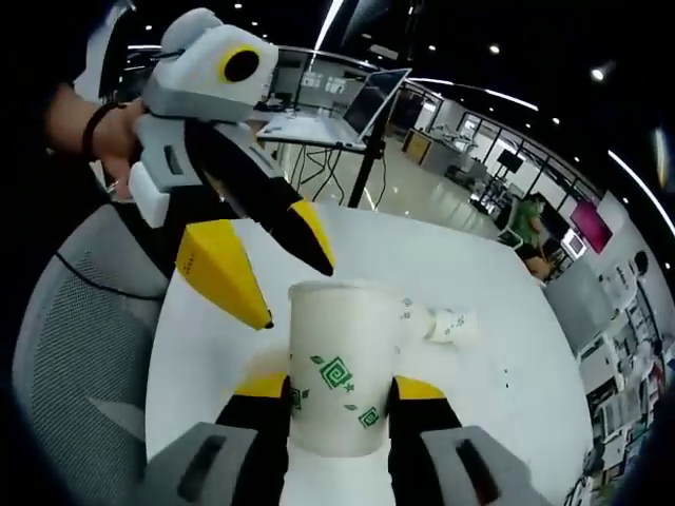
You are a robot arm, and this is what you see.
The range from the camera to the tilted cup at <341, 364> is 8.0 centimetres.
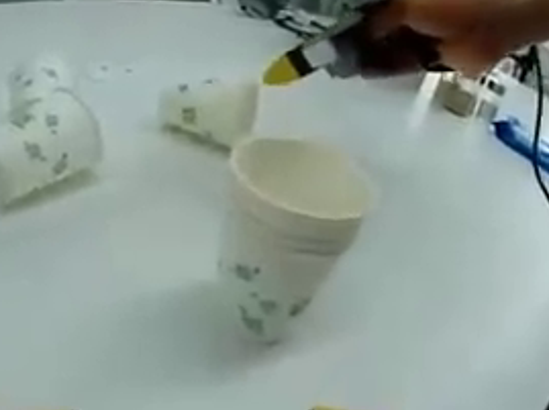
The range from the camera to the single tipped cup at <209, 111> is 41.7 centimetres.
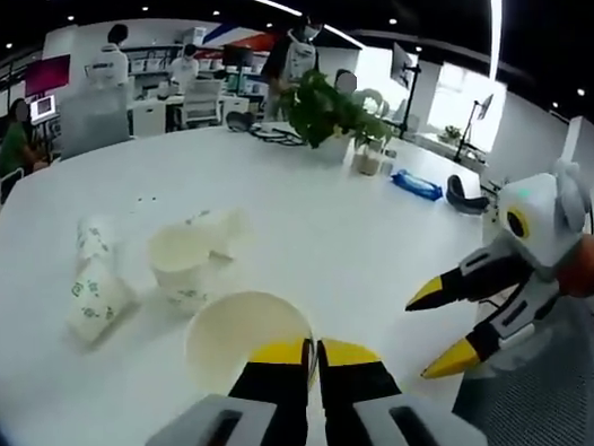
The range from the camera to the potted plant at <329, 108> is 65.6 centimetres.
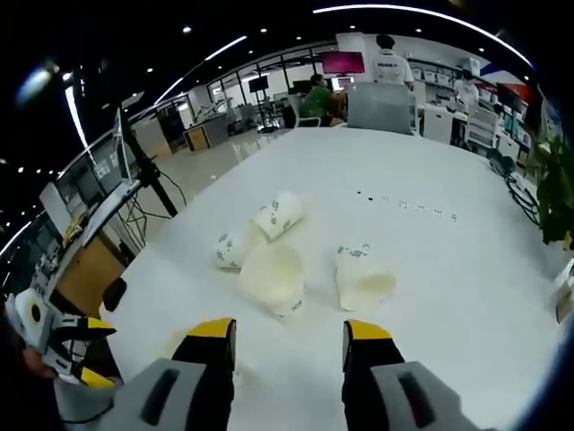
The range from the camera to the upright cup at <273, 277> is 19.5 centimetres.
